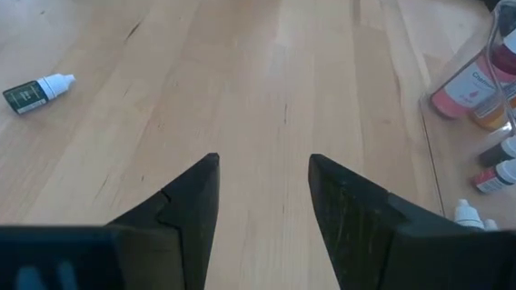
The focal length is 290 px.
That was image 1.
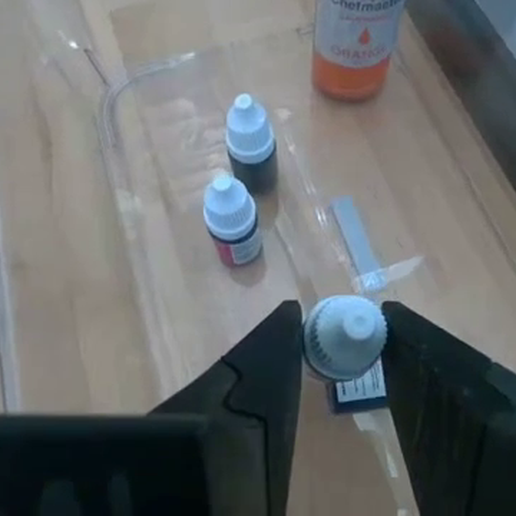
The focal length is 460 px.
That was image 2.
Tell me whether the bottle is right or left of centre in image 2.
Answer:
Right.
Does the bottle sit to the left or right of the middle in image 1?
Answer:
Left.
